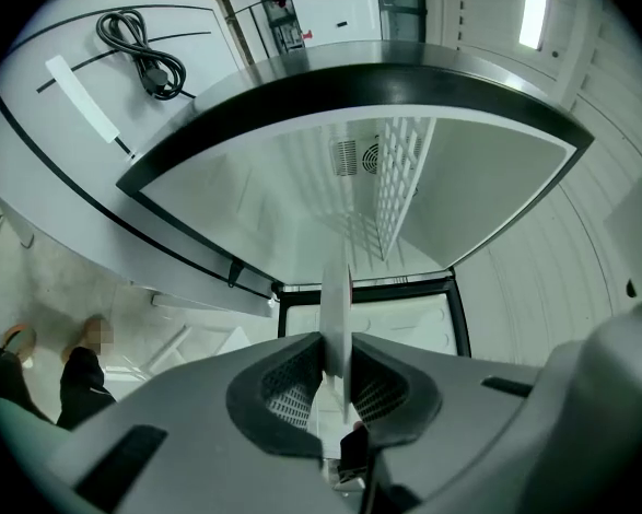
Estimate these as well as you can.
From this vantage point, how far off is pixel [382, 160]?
~10.5 inches
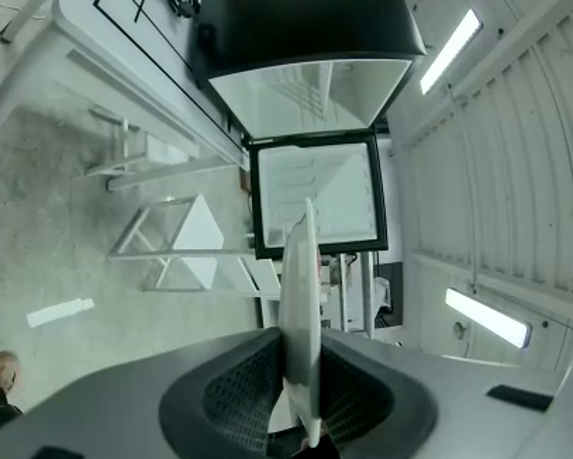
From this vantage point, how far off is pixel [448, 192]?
~96.4 inches
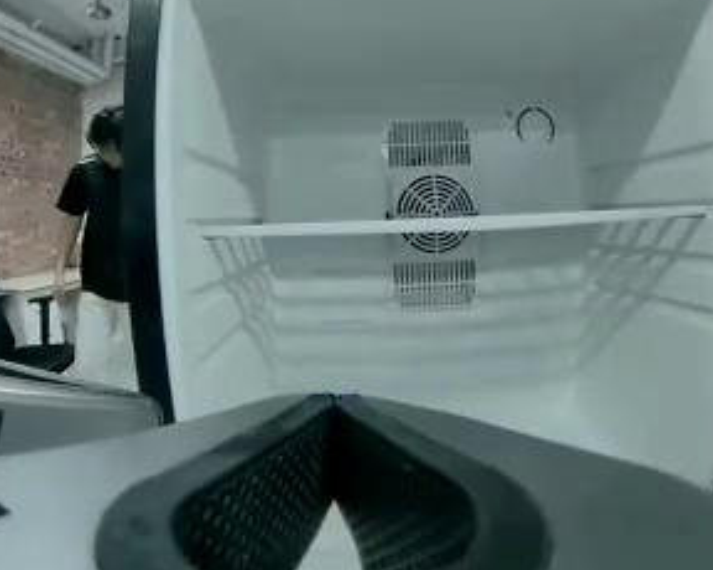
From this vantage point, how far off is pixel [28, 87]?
~89.9 inches
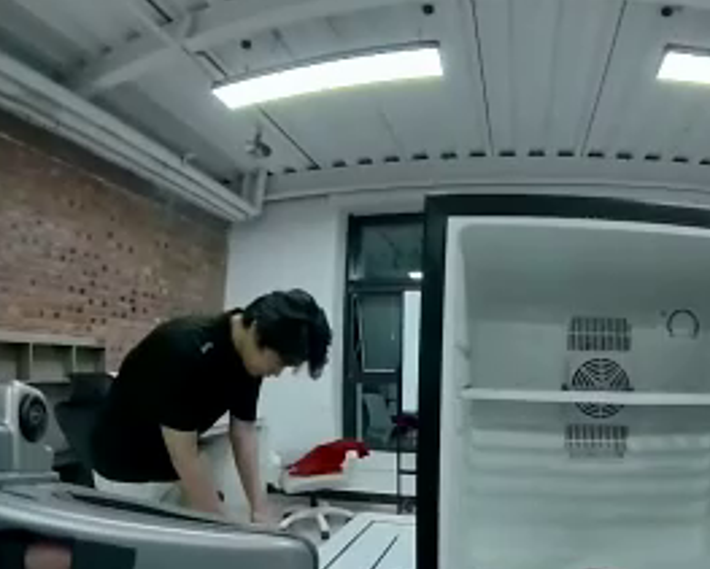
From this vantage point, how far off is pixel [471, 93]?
~103.8 inches
